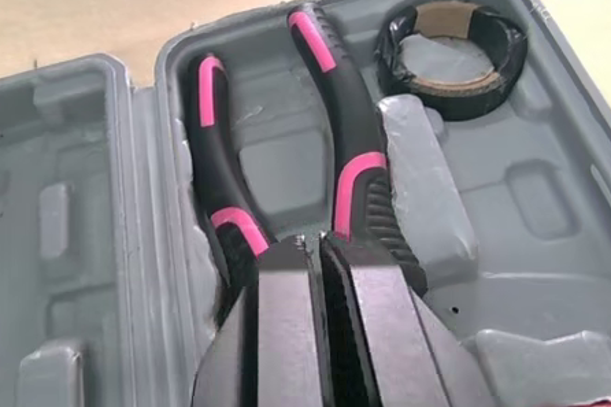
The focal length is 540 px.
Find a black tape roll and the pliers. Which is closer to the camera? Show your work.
Black tape roll: at (455, 19), depth ≈ 17.9 cm
Pliers: at (363, 215), depth ≈ 13.3 cm
Comparison: 13.3 < 17.9
Closer to the camera: pliers
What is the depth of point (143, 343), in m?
0.134
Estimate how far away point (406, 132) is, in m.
0.157
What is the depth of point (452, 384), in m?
0.062
